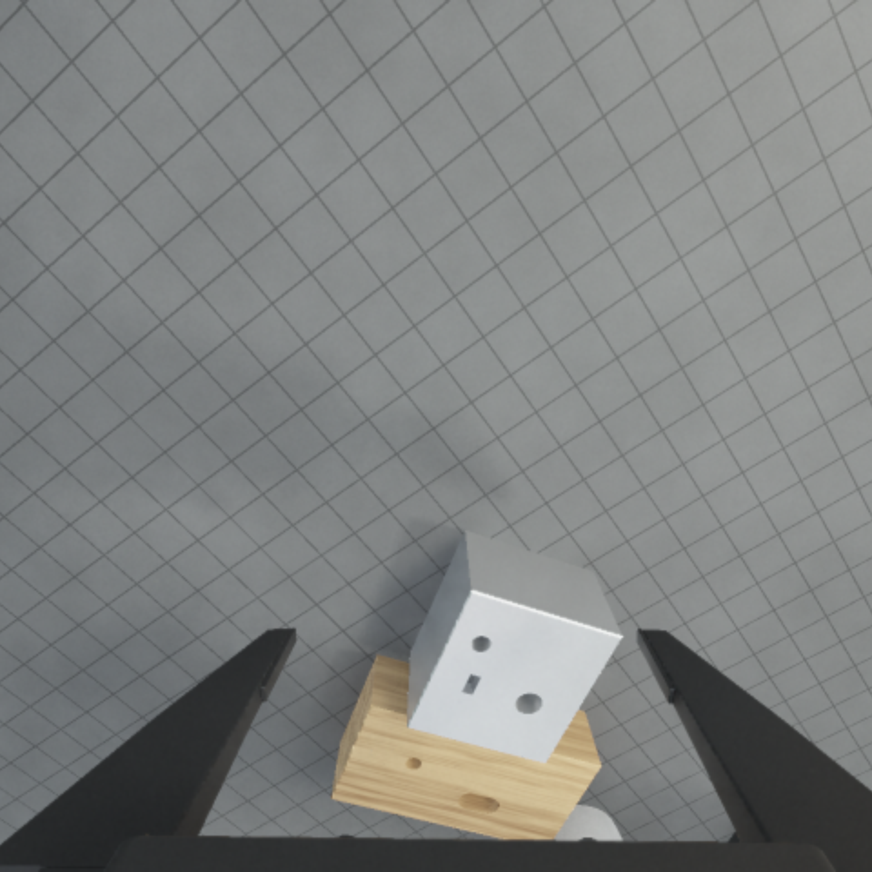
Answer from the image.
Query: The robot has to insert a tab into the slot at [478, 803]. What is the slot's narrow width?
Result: around 0.009 m
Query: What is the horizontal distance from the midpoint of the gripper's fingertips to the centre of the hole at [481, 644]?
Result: around 0.026 m
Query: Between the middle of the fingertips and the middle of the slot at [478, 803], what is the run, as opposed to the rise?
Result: around 0.116 m
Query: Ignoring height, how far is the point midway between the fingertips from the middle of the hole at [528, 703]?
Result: around 0.057 m
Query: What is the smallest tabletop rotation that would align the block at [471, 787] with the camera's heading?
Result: around 69 degrees
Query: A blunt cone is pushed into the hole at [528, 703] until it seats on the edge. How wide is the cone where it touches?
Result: around 0.010 m
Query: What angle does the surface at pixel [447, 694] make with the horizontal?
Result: around 0 degrees
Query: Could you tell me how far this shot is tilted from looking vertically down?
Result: around 21 degrees
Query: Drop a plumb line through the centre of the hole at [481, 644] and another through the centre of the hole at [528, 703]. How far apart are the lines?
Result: around 0.032 m
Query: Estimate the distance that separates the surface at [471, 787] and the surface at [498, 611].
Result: around 0.096 m
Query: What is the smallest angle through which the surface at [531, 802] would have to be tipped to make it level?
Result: around 0 degrees
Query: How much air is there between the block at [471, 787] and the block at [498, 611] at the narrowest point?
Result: around 0.006 m
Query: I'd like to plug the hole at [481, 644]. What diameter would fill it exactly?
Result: around 0.007 m
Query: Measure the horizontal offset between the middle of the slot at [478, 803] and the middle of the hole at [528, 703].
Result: around 0.067 m
